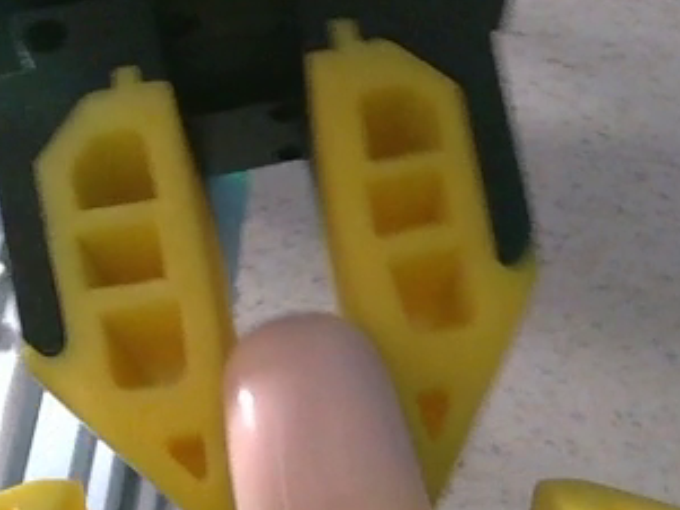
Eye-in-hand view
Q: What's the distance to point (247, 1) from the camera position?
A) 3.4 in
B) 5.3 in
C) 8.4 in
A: B)
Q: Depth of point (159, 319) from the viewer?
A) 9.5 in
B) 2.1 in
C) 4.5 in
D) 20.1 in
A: C)
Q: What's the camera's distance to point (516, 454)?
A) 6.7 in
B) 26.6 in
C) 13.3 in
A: C)
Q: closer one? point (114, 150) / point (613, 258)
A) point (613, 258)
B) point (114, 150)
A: B)
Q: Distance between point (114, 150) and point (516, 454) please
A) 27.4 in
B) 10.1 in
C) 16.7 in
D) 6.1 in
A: B)
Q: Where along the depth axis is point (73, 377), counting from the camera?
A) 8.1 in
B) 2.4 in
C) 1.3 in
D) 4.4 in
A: D)
